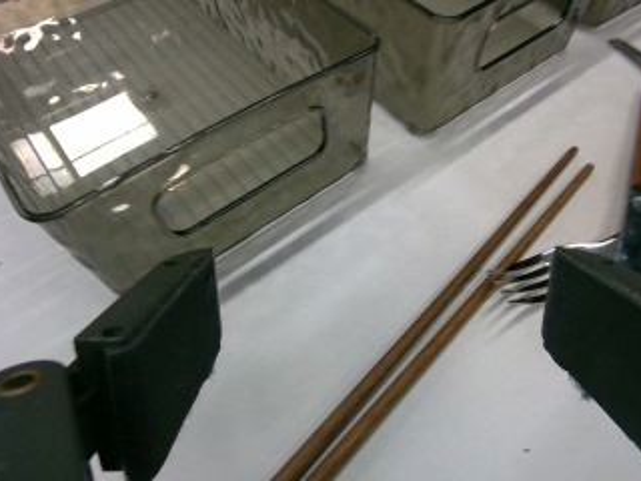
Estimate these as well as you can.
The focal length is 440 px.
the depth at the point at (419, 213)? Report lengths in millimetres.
232 mm
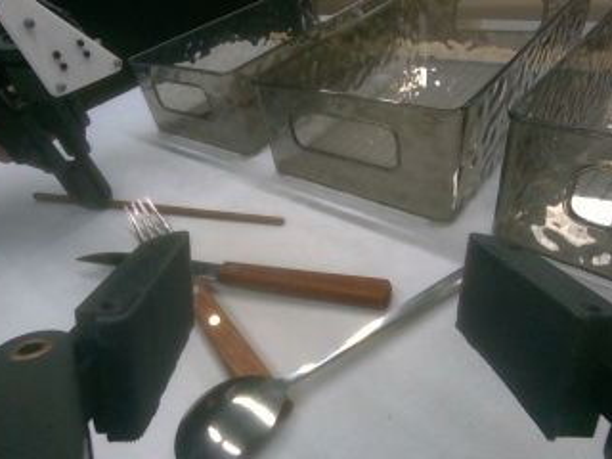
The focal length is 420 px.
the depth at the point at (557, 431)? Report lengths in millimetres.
75 mm
